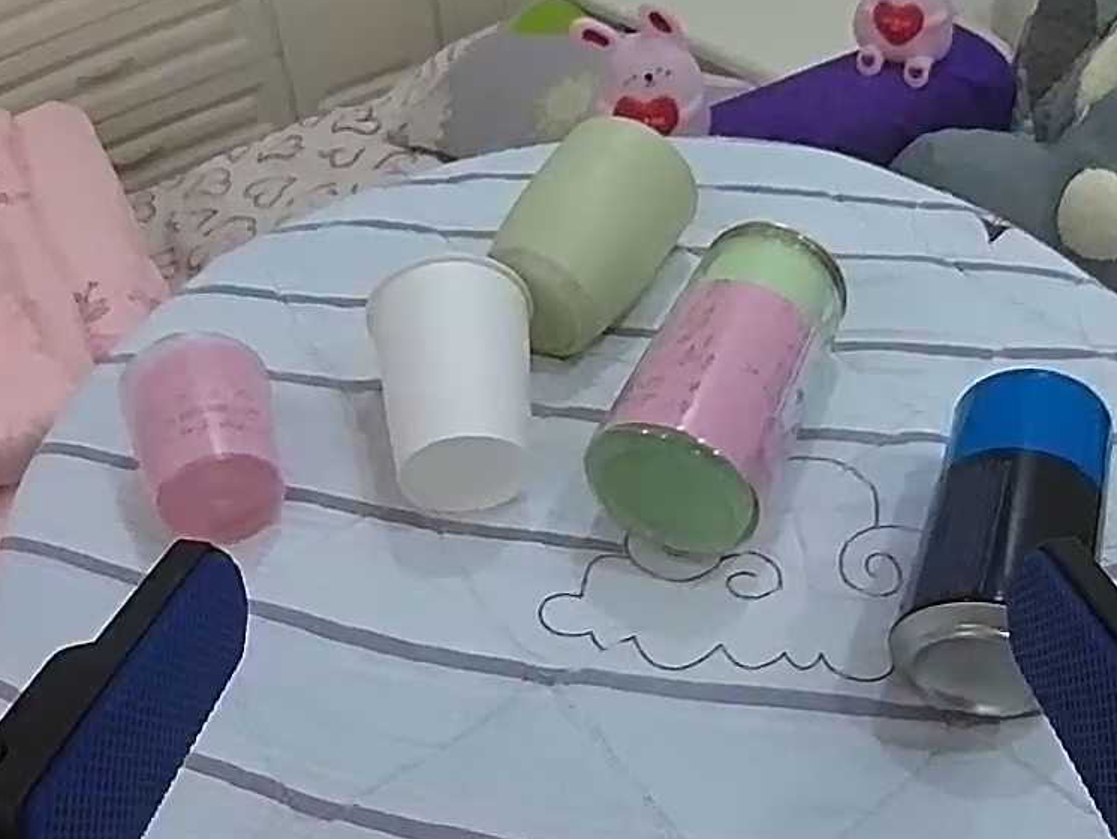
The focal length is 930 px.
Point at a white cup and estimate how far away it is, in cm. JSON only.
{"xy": [455, 399], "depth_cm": 34.0}
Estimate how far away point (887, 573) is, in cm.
31.8
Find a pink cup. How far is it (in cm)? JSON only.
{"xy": [201, 436], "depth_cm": 32.9}
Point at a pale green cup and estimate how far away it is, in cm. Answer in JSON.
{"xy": [598, 234], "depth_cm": 41.6}
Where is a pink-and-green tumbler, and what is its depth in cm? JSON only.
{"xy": [717, 406], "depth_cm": 31.3}
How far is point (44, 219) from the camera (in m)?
1.023
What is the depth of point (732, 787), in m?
0.256
